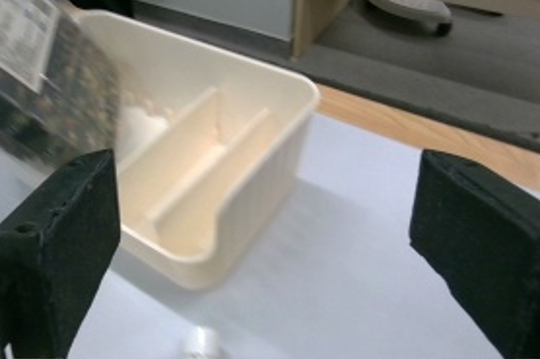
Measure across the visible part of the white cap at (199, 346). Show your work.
Actual size ≈ 1.8 cm
Opposite edges: (185, 345), (218, 349)
Size in pixels = √((218 - 185)² + (349 - 345)²) = 33 px
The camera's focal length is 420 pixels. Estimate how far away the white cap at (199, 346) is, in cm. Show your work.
Depth = focal length × actual size / size in pixels = 420 × 1.8 / 33 = 22.9 cm
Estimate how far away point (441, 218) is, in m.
0.086
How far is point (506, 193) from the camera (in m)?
0.075
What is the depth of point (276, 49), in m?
1.609
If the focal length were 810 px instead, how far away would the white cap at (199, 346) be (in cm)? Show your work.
Depth = focal length × actual size / size in pixels = 810 × 1.8 / 33 = 44.2 cm
